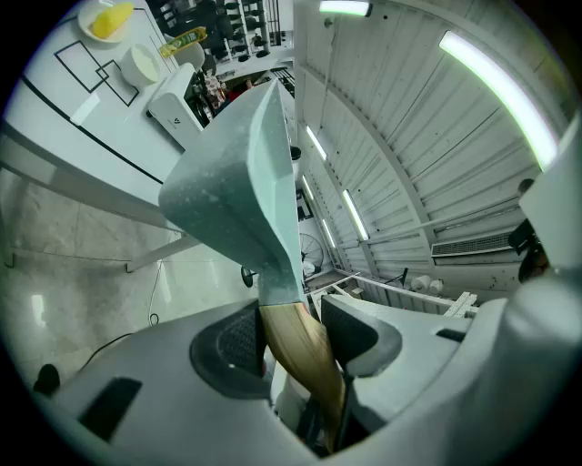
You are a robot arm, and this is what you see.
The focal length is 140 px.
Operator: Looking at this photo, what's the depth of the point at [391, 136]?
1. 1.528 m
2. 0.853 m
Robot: 1
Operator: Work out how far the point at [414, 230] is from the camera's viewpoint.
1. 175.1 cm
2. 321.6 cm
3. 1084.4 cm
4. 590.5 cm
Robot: 1
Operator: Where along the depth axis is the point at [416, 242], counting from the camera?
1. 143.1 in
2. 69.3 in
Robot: 2
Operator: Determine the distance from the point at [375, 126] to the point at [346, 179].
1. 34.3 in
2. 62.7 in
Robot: 2
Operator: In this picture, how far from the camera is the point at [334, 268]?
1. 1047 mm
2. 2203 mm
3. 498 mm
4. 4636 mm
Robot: 4
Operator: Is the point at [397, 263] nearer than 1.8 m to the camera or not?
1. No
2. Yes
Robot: 1
